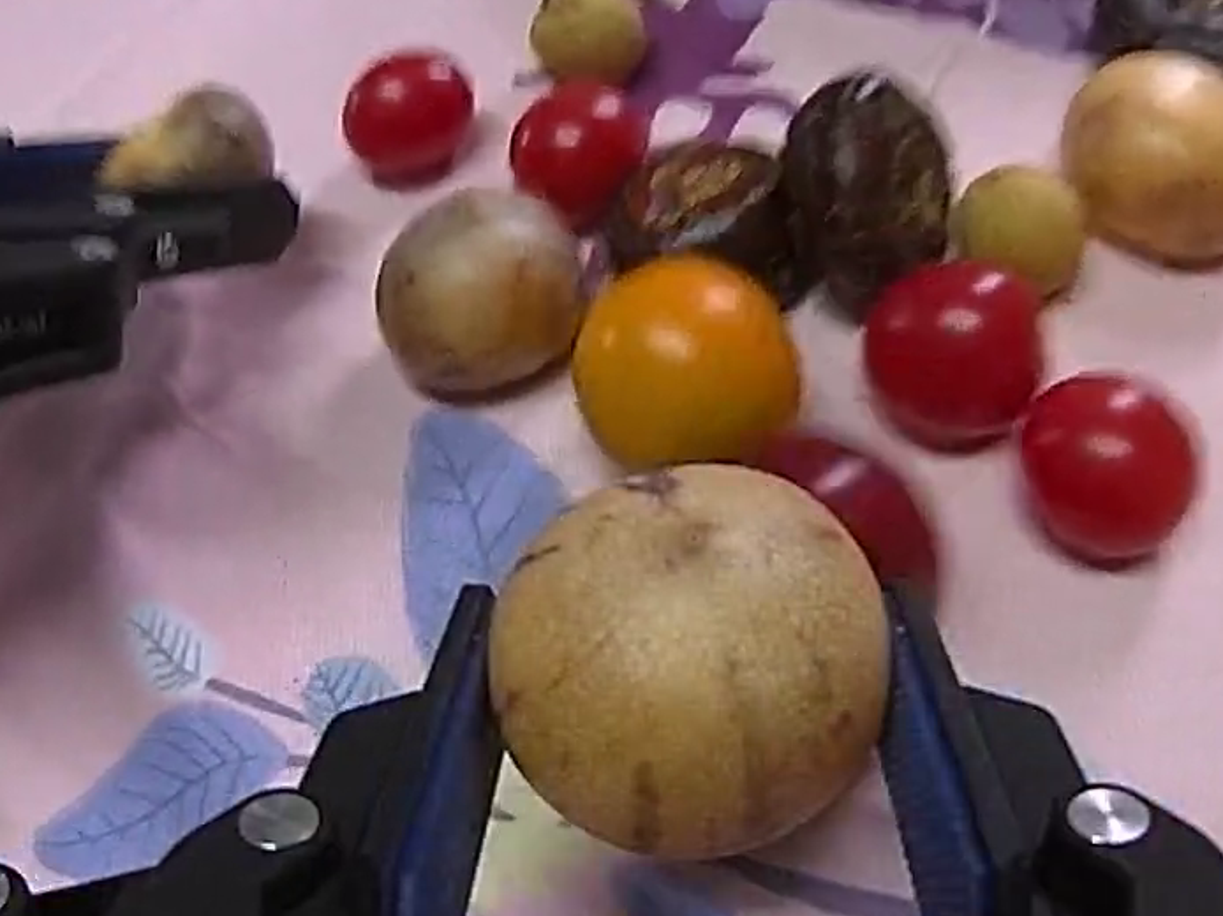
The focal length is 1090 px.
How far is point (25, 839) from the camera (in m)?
0.147
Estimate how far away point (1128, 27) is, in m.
0.231
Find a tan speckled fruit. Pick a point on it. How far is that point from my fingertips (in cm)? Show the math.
Where the fingertips would meet: pixel (708, 638), depth: about 12.9 cm
Tan speckled fruit: pixel (688, 661), depth: about 9.4 cm
Forward = object depth - fingertip depth = 9.4 - 12.9 = -3.5 cm
Right of the fingertips: about -0.2 cm
Down from the fingertips: about -0.8 cm
Straight-line distance = sqrt(forward^2 + right^2 + down^2) = sqrt((-3.5)^2 + (-0.2)^2 + (-0.8)^2) = 3.6 cm
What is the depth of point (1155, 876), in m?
0.066
